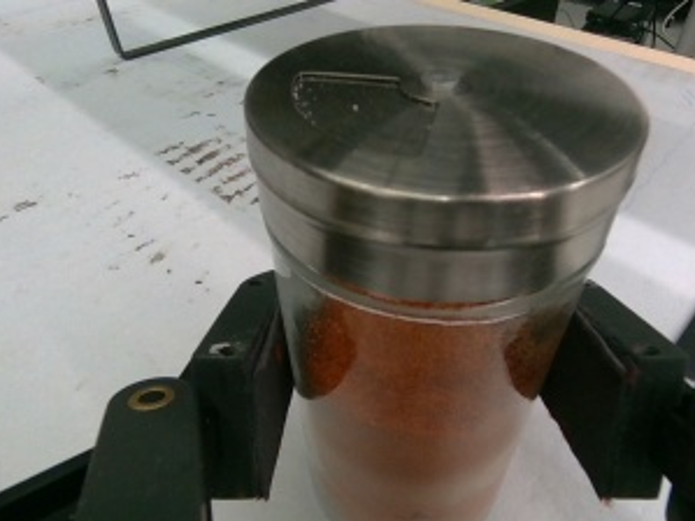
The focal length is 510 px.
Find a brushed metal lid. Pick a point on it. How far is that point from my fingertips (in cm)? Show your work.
Where the fingertips would meet: at (406, 308), depth ~ 11.2 cm
Brushed metal lid: at (447, 138), depth ~ 4.5 cm
Ahead = object depth - fingertip depth = 4.5 - 11.2 = -6.7 cm
Right of the fingertips ~ -0.2 cm
Down from the fingertips ~ -1.9 cm
Distance = sqrt(ahead**2 + right**2 + down**2) = sqrt((-6.7)**2 + (-0.2)**2 + (-1.9)**2) = 7.0 cm
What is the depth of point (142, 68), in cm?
31.9
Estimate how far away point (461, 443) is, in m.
0.07
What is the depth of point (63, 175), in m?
0.23
